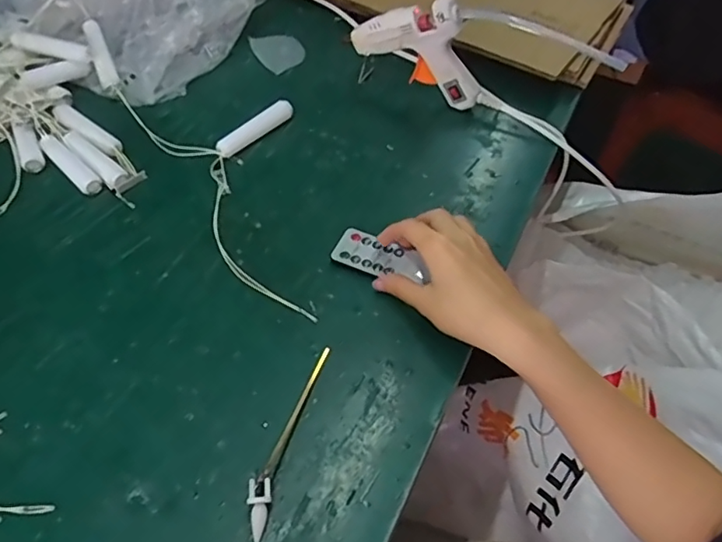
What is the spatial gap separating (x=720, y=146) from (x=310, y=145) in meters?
1.296

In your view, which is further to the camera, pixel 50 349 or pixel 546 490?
pixel 546 490

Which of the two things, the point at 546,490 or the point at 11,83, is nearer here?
the point at 11,83

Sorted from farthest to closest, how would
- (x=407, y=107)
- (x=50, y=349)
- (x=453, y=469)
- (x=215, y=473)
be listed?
1. (x=453, y=469)
2. (x=407, y=107)
3. (x=50, y=349)
4. (x=215, y=473)

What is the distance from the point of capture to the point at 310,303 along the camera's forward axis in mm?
446

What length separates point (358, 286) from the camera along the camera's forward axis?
0.454 metres

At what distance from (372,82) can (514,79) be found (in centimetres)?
16.9

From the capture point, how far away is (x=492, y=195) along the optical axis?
1.731ft

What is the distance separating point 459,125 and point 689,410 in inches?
15.11

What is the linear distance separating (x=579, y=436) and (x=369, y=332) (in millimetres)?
163

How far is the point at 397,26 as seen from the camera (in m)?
0.557

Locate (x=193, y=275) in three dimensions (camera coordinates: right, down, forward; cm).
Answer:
(-13.8, 0.4, 46.1)

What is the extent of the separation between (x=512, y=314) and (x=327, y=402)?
14.2 centimetres

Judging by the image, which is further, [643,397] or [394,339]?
[643,397]

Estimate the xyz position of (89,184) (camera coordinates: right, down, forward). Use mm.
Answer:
(-246, -79, 506)

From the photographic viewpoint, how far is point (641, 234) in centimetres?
89.7

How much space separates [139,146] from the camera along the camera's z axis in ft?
1.811

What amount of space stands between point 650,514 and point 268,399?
267mm

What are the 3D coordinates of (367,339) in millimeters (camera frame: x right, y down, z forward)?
(5, 52, 425)

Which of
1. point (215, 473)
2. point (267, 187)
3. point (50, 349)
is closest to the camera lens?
point (215, 473)

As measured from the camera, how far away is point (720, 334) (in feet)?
2.590

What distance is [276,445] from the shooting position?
373 millimetres

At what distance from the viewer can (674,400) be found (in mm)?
599
